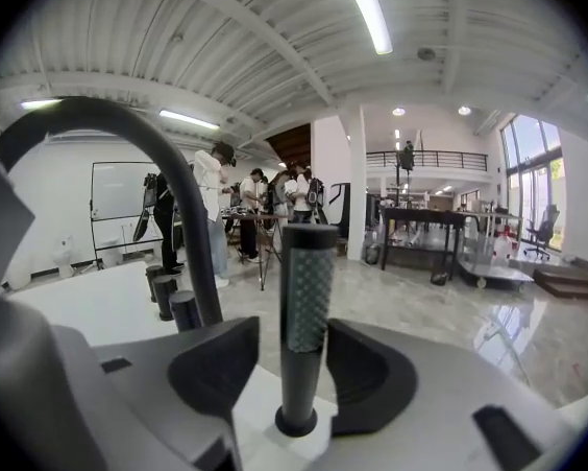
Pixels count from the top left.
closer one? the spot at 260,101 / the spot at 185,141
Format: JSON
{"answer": "spot at 260,101"}
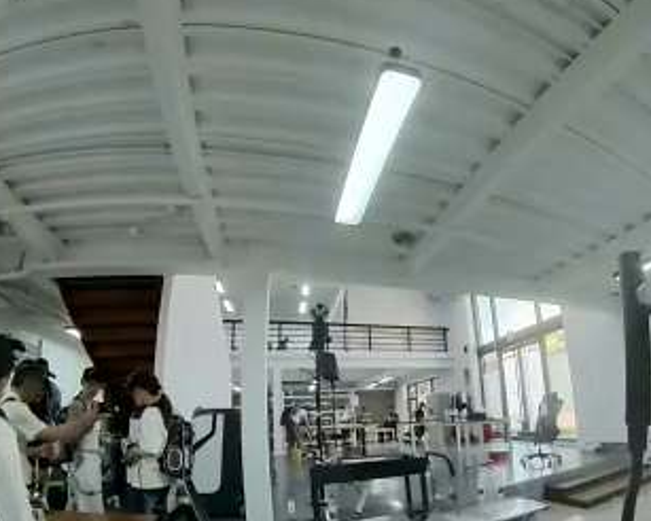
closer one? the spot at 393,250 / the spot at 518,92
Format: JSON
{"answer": "spot at 518,92"}
